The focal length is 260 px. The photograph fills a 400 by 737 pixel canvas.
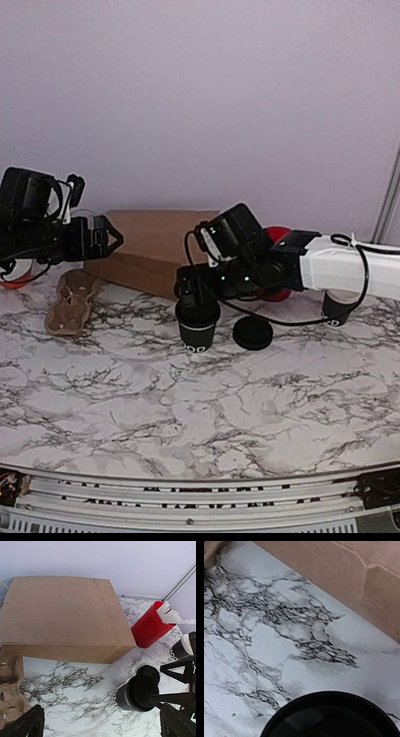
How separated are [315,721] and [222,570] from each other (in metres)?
0.28

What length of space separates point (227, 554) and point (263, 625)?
0.13 meters

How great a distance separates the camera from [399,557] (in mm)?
142

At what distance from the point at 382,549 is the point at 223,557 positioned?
26.7 cm

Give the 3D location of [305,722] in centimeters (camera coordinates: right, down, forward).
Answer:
(0.2, 4.4, 13.3)

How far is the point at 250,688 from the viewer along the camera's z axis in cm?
27.8

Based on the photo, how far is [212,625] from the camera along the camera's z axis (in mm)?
317

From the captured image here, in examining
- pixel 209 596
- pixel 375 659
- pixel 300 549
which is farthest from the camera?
pixel 209 596

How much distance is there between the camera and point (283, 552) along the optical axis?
259 millimetres

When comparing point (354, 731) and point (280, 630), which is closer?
point (354, 731)

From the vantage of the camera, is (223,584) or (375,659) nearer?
(375,659)

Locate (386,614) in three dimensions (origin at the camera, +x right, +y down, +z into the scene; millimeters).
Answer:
(70, -20, 207)

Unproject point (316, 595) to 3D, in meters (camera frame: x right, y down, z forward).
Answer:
(0.016, -0.049, 0.290)

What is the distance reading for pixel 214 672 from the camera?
29.6 cm

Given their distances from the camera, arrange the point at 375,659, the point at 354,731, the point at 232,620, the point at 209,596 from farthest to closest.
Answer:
the point at 209,596
the point at 232,620
the point at 375,659
the point at 354,731

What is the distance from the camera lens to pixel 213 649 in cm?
30.6

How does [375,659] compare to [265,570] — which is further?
[265,570]

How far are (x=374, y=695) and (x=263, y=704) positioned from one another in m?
0.12

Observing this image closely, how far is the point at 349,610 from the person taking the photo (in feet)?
0.90

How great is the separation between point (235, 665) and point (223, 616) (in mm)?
68

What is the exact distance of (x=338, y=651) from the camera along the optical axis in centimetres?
26.5

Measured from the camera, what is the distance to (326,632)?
274 millimetres

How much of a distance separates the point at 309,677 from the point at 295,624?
0.06 metres
